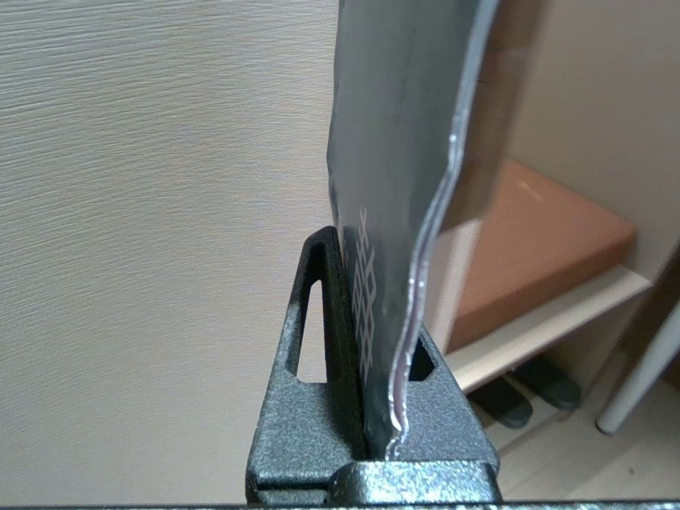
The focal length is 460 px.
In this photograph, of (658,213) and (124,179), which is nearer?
(124,179)

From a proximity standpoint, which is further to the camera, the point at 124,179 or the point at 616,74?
the point at 616,74

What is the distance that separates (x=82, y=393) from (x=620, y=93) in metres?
0.913

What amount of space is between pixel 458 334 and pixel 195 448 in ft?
1.665

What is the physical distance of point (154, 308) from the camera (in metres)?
0.172

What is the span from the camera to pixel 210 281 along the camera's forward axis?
181mm

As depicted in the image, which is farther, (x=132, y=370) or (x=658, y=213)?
(x=658, y=213)

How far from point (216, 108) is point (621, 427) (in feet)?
4.031

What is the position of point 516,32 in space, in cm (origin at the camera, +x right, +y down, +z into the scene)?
(6.2, -8.0, 17.3)

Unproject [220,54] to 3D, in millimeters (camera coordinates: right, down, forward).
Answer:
(-37, -61, 139)

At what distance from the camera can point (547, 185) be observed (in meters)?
0.924

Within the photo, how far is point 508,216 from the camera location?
83.4 cm

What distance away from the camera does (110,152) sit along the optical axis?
134 millimetres

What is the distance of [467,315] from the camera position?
0.658 metres

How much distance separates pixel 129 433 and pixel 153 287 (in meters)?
0.079

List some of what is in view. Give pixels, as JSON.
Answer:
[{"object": "sign", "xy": [399, 141]}]

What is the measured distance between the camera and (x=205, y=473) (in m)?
0.248

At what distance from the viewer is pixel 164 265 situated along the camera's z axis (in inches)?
6.48
